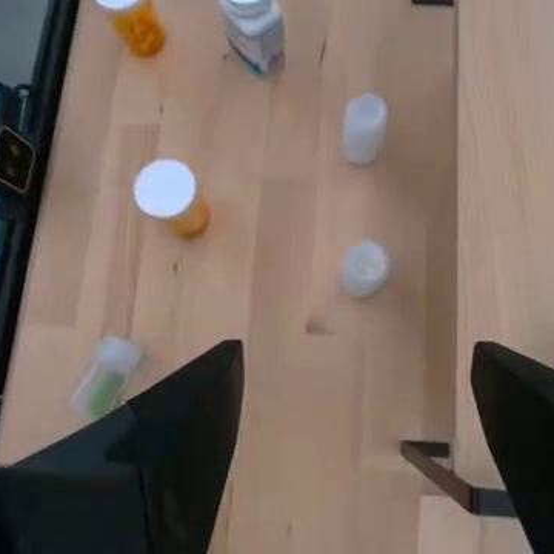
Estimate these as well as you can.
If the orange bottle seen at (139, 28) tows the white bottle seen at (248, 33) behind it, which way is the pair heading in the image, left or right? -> left
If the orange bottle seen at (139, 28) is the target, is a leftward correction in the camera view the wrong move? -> no
